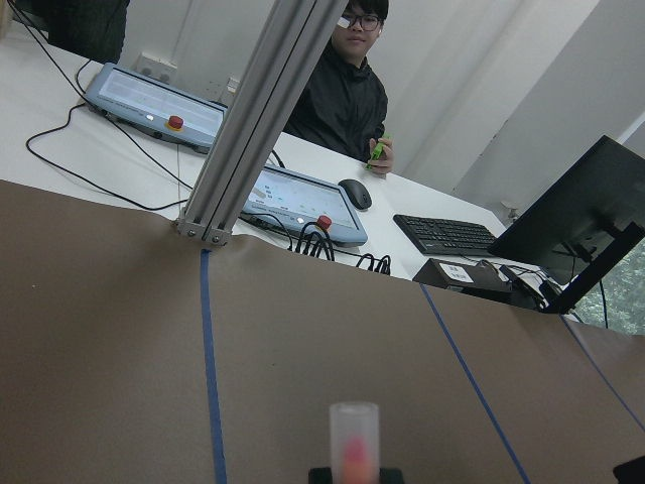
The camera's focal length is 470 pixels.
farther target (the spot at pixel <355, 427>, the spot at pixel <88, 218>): The spot at pixel <88, 218>
